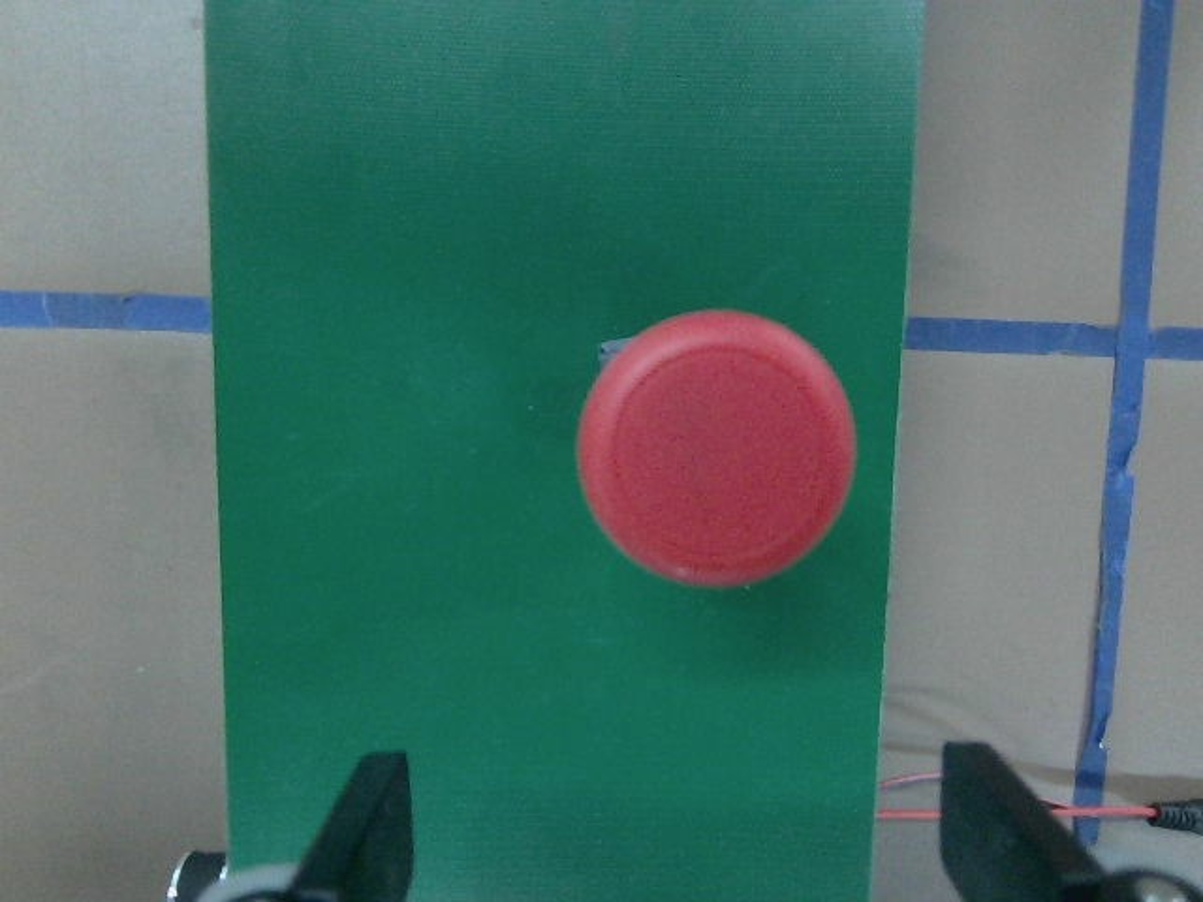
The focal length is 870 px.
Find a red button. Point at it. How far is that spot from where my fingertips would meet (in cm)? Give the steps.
Where the fingertips would meet: at (669, 765), depth ≈ 16.0 cm
Red button: at (715, 450), depth ≈ 15.0 cm
Forward = object depth - fingertip depth = 15.0 - 16.0 = -1.0 cm
Right of the fingertips ≈ 0.7 cm
Down from the fingertips ≈ -5.8 cm
Straight-line distance = √(forward² + right² + down²) = √((-1.0)² + 0.7² + (-5.8)²) = 5.9 cm
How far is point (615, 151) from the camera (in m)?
0.185
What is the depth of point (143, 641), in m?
0.264
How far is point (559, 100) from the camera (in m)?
0.183
